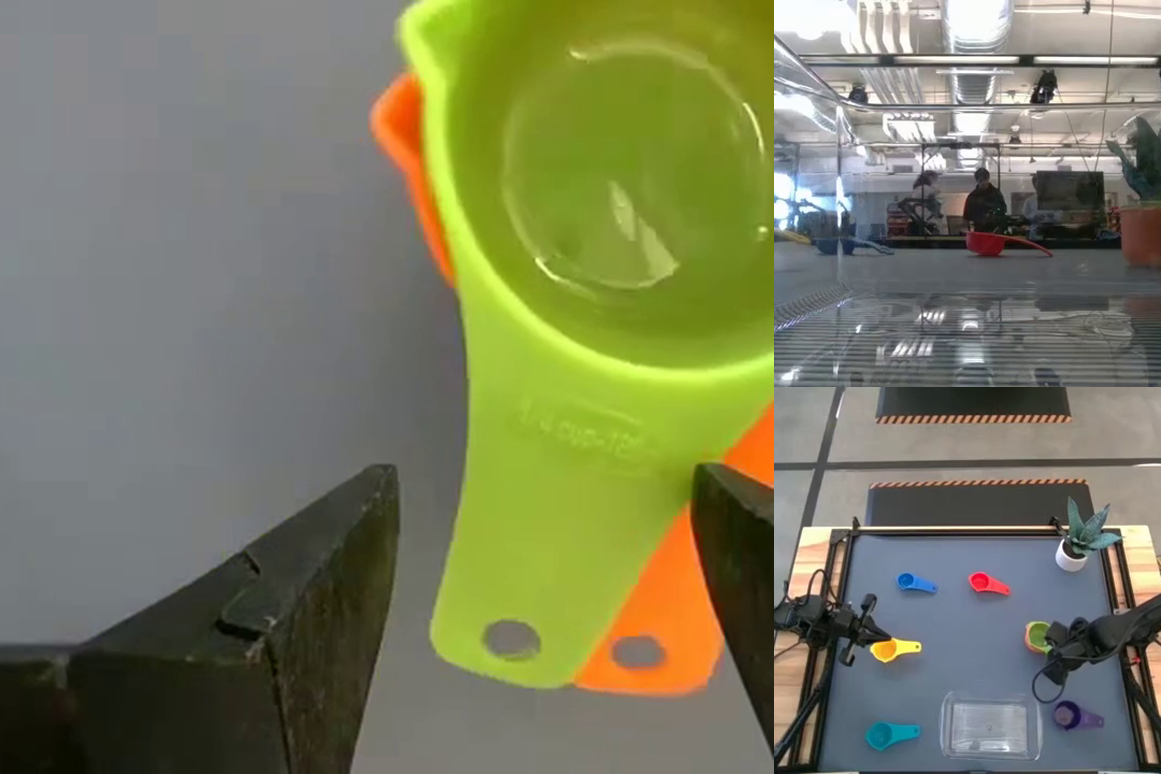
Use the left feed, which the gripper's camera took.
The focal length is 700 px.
The range from the camera to the green cup seen at (x=675, y=175) is 132 millimeters.
Of the point at (x=110, y=572) and the point at (x=594, y=175), nearest the camera position is the point at (x=594, y=175).
From the lens, the point at (x=703, y=391) is about 102 millimeters away.
The camera is separated from the point at (x=177, y=544) by 191 millimeters.
